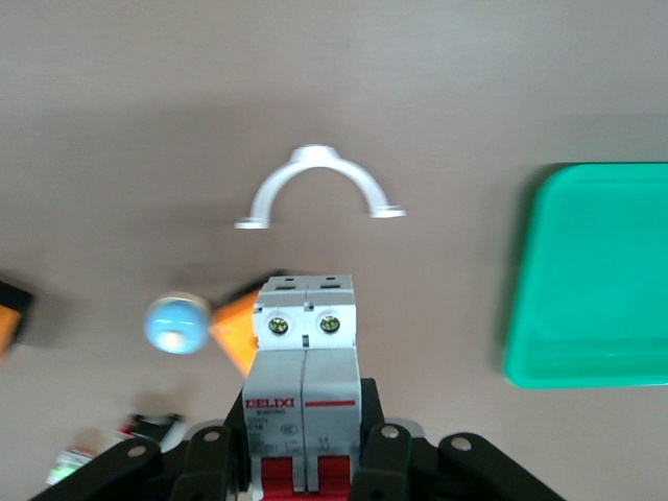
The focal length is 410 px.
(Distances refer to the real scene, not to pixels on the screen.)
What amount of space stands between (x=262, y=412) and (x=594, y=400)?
557 millimetres

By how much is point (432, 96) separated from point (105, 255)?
0.35m

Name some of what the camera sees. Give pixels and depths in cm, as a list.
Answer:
- green tray [590, 283]: 44.8 cm
- small white clamp [316, 157]: 36.4 cm
- circuit breaker [306, 371]: 12.8 cm

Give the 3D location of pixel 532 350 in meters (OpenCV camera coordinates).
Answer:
(0.234, 0.117, 0.479)

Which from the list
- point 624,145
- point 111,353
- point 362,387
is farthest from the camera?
point 111,353

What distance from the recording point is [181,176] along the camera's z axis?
0.38 metres

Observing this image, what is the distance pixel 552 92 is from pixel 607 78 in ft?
0.17

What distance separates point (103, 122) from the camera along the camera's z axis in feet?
1.17

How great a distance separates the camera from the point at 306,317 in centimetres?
13.7

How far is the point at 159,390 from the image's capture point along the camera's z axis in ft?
1.57

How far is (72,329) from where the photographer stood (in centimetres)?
43.9

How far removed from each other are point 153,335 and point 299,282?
30.7 centimetres

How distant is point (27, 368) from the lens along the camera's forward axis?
0.46m

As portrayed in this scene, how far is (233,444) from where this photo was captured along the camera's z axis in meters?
0.12

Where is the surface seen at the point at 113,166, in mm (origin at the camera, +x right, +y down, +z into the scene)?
(-207, -80, 372)

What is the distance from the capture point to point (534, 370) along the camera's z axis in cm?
47.3

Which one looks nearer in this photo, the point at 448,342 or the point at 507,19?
the point at 507,19

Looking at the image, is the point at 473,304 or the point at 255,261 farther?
the point at 473,304
